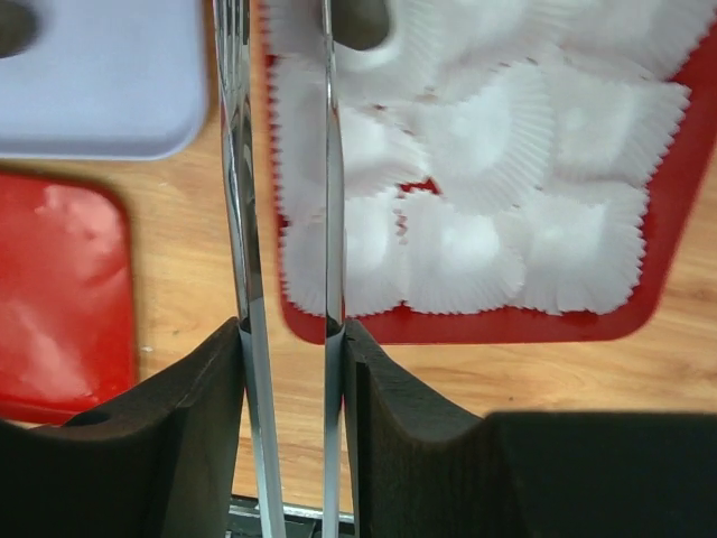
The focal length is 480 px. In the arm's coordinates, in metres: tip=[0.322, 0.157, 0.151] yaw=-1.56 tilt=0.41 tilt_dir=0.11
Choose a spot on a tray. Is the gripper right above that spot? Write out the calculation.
Tray: pixel (99, 98)
Spot straight below the gripper: (312, 209)
Offset right in the image ≈ -0.110 m
Offset up in the image ≈ 0.052 m
Image right, in the arm's axes = (cos(yaw), sin(yaw)) = (cos(-1.56), sin(-1.56)) = (0.011, -1.000)
Image up, in the arm's axes = (-sin(yaw), cos(yaw)) = (1.000, 0.011)
Move = offset right × image right + offset up × image up = -0.110 × (0.011, -1.000) + 0.052 × (1.000, 0.011) = (0.051, 0.111) m
New position = tip + move = (0.322, 0.157) + (0.051, 0.111) = (0.373, 0.268) m
Distance to move = √(0.051² + 0.111²) = 0.122 m
Lined up (within 0.02 m)? 0.122 ≥ 0.02, so no
